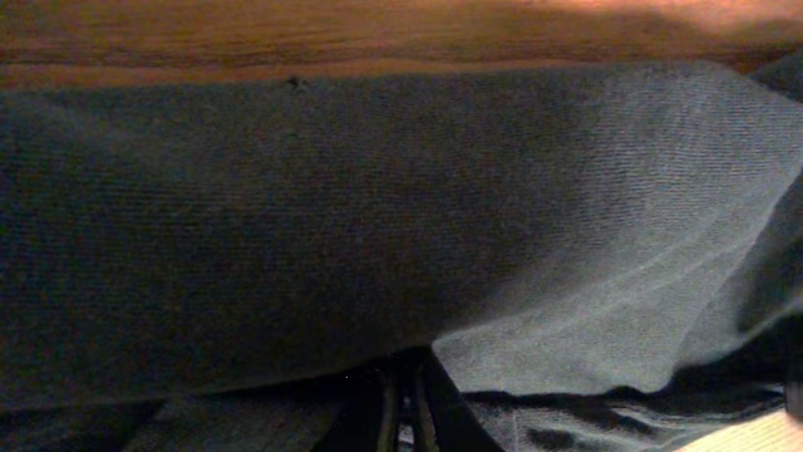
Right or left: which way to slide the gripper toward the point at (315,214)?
left
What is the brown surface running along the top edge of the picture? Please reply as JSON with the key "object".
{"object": "wooden surface"}
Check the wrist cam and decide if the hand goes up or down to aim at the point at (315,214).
up
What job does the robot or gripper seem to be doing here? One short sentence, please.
It seems to be handling a piece of cloth, perhaps to fold or move it.
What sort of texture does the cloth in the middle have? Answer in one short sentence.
It has fine, closely spaced ribbed lines running across it.
